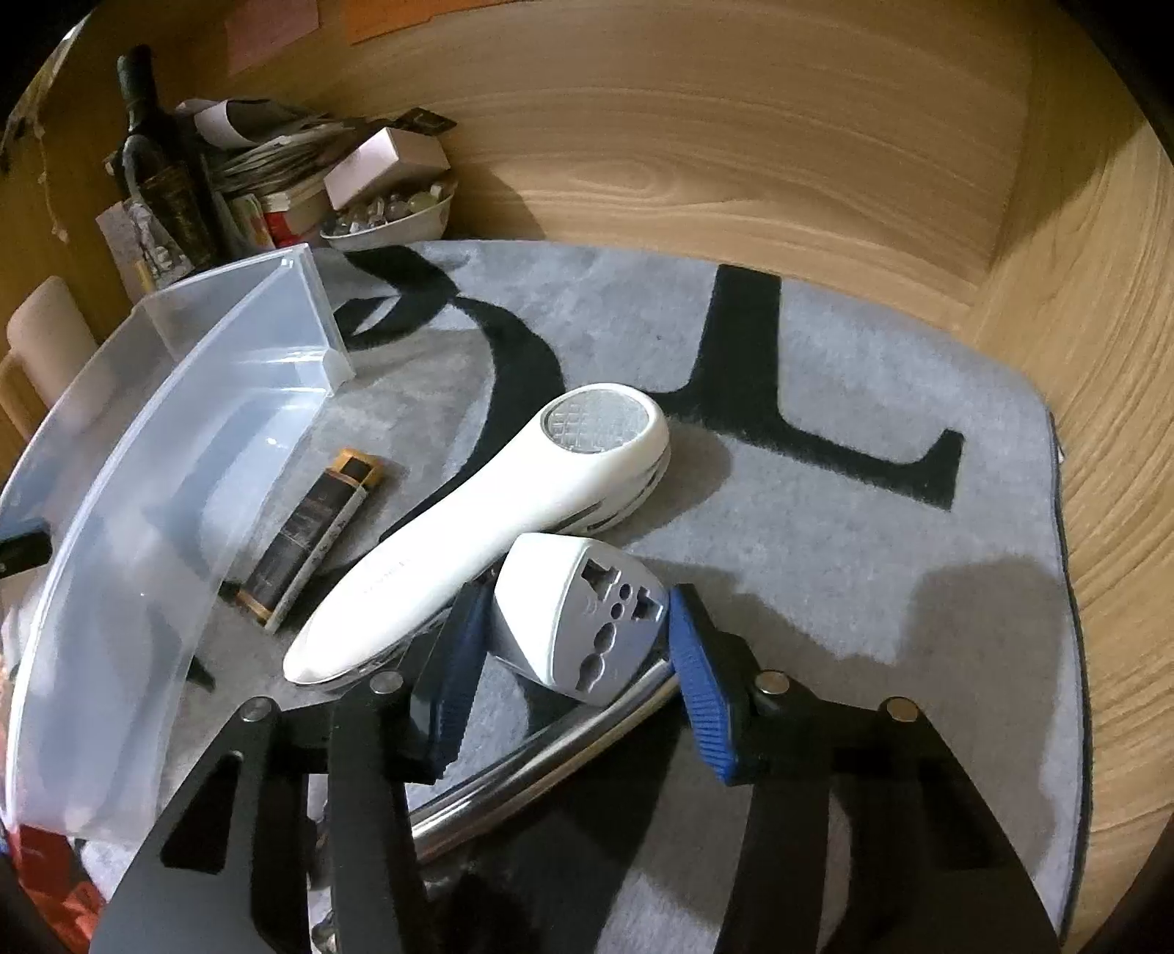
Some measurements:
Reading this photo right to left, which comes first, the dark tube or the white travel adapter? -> The white travel adapter.
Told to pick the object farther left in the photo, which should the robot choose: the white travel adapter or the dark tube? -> The dark tube.
